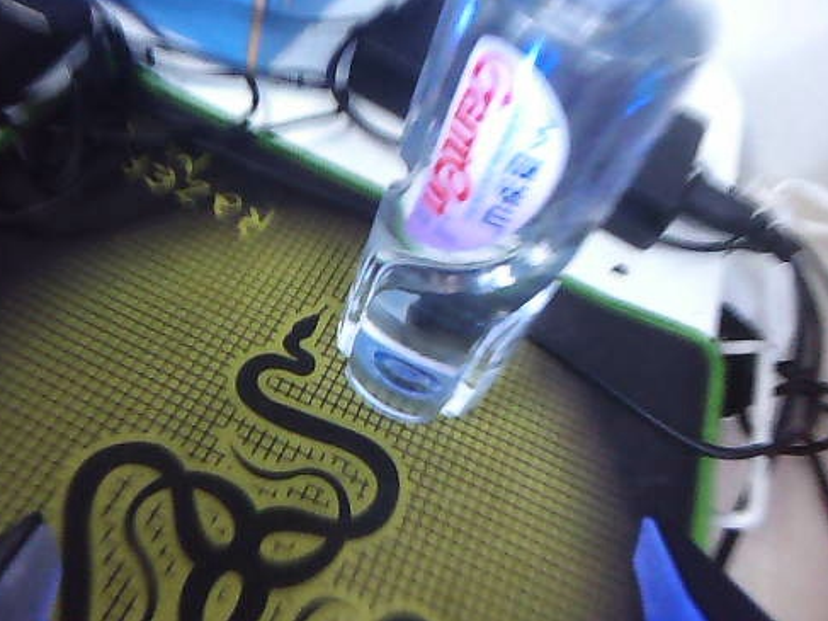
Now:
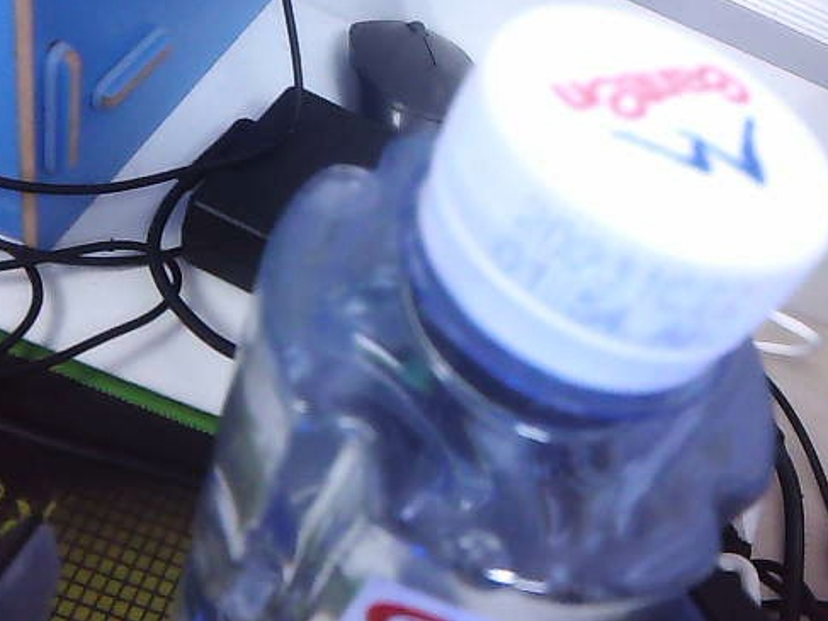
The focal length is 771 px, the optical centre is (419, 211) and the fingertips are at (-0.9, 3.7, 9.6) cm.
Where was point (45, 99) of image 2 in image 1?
out of view
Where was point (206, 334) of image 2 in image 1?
[370, 130]
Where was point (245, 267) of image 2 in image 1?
[395, 95]
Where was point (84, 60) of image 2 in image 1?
out of view
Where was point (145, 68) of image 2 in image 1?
out of view
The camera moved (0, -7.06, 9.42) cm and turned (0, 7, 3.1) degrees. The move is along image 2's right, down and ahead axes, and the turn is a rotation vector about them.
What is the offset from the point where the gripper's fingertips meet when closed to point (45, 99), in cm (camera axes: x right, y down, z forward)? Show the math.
In image 1: out of view, so can't triangulate
Estimated depth ≈ 20.6 cm
Right of the camera = (x − centre x) × depth ÷ focal length = (45 − 419) × 20.6 ÷ 771 = -10.0 cm
Down from the camera = (y − centre y) × depth ÷ focal length = (99 − 211) × 20.6 ÷ 771 = -3.0 cm
Offset = (right, down, depth) − fingertips = (-10.0, -3.0, 20.6) − (-0.9, 3.7, 9.6) = (-9.1, -6.7, 11.0) cm
Between the fingers? no
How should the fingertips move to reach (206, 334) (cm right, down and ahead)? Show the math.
In image 1: (370, 130)
Lens distortion: small
With the camera's turn undone = (370, 130) rotated by (0, -7, -3.1) degrees = (270, 134)
Shift in y = 134 − 334 = -200 px
Pixels from centre = 134 − 211 = -77 px
Depth = (focal length × move down − pixels from centre × move ahead) ÷ shift = (771 × (-7.06) − (-77) × 9.42) ÷ (-200) = (-5443.26 − (-725.34)) ÷ (-200) = -4717.92 ÷ (-200) = 23.6 cm
Right of the camera = (x − centre x) × depth ÷ focal length = (206 − 419) × 23.6 ÷ 771 = -6.5 cm
Down from the camera = (y − centre y) × depth ÷ focal length = (334 − 211) × 23.6 ÷ 771 = 3.8 cm
Offset = (right, down, depth) − fingertips = (-6.5, 3.8, 23.6) − (-0.9, 3.7, 9.6) = (-5.6, 0.1, 14.0) cm
Between the fingers? no
